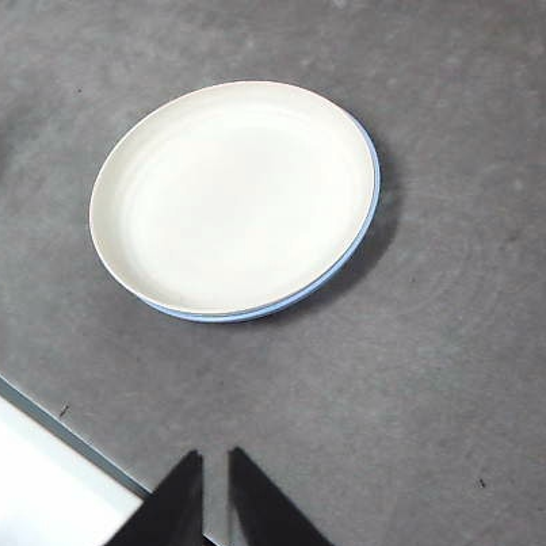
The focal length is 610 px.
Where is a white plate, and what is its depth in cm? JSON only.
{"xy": [233, 199], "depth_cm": 45.2}
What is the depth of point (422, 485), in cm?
33.3
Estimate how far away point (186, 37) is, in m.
0.568
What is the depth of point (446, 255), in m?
0.388
